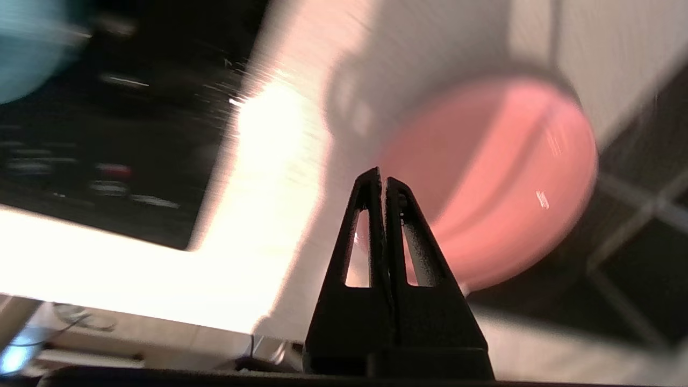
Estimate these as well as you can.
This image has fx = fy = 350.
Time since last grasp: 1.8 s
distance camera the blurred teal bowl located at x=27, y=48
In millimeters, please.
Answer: 200 millimeters
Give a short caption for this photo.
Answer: Gripper above a cluttered countertop
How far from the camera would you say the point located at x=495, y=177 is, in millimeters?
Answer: 307 millimeters
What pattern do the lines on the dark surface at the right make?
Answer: a tile-like grid
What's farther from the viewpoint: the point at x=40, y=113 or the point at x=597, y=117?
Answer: the point at x=597, y=117
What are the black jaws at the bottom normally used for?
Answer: gripping objects
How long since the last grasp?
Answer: The last grasp was 1.8 s ago.
